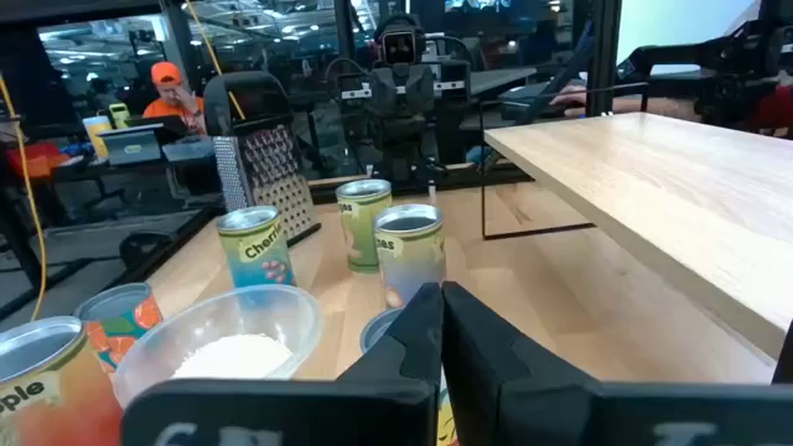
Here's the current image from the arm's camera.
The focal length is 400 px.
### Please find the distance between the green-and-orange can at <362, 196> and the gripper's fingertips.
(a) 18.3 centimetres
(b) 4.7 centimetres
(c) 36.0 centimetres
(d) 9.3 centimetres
(c) 36.0 centimetres

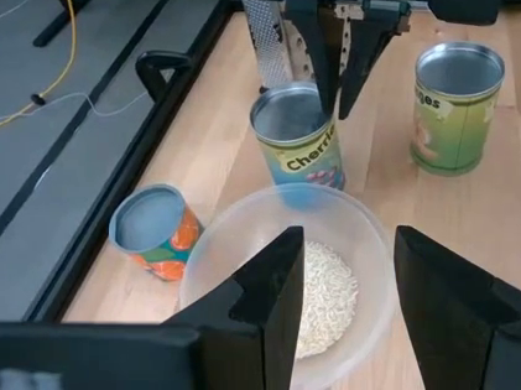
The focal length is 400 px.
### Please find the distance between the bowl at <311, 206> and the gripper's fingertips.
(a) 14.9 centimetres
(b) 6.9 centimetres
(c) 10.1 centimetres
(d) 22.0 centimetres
(d) 22.0 centimetres

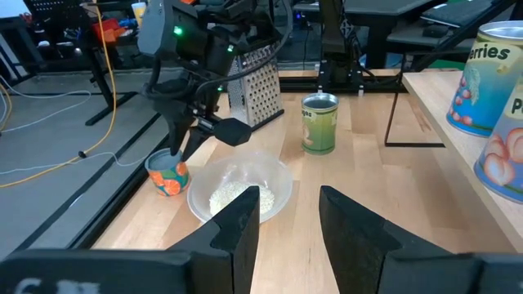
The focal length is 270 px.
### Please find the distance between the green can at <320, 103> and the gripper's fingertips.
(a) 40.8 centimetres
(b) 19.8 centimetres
(a) 40.8 centimetres

